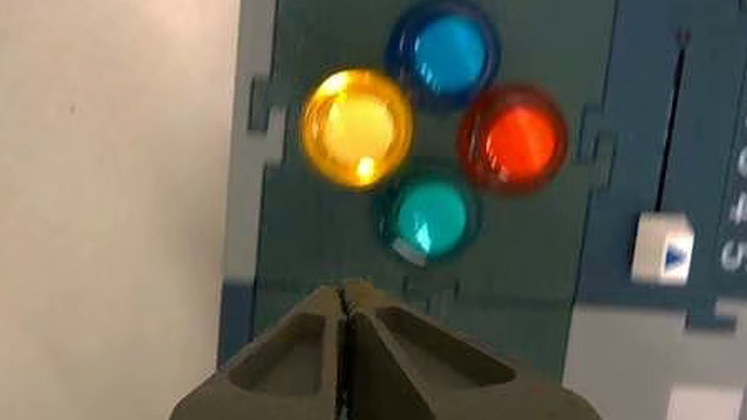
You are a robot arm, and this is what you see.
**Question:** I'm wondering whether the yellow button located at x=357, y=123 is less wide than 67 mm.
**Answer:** Yes

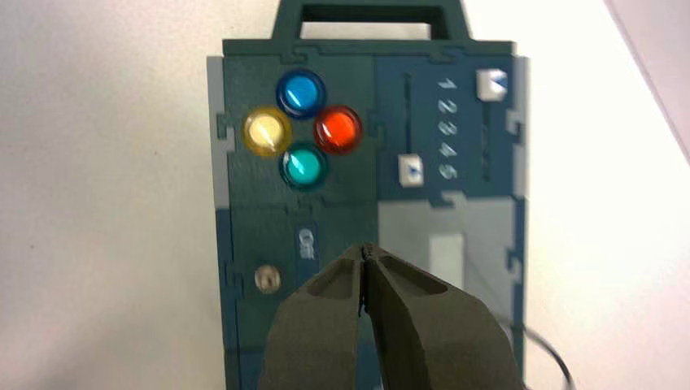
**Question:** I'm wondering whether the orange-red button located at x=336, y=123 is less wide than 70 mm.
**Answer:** Yes

